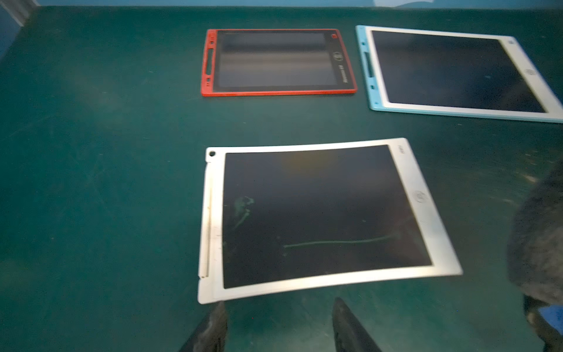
Is the drawing tablet narrow enough for fingers limited to a 35 centimetres opening?
yes

Given the location of the faint scribble at pixel (244, 207), what camera-frame translation (left/right, up/down, forward/back) would bring the drawing tablet at pixel (317, 213) to it? In centimetres, please. Round it.
left by 8 centimetres, up by 1 centimetre and back by 0 centimetres

